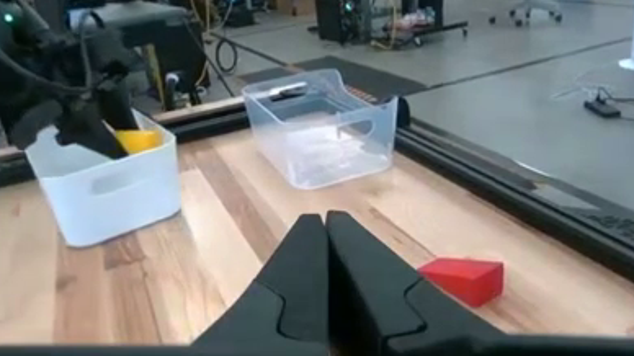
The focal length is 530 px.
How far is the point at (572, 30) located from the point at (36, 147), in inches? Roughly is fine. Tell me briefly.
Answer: Going straight from the point at (572, 30) to the point at (36, 147) covers 196 in.
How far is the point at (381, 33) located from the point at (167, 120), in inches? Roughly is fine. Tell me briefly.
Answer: Going straight from the point at (381, 33) to the point at (167, 120) covers 173 in.
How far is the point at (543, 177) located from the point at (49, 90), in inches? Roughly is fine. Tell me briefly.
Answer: Going straight from the point at (543, 177) to the point at (49, 90) covers 89 in.
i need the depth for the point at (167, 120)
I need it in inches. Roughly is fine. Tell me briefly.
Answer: From the lens, the point at (167, 120) is about 31 in away.
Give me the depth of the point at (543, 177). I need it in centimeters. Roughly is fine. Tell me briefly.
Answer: The distance from the camera to the point at (543, 177) is 238 cm.
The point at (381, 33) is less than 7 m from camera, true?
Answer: yep
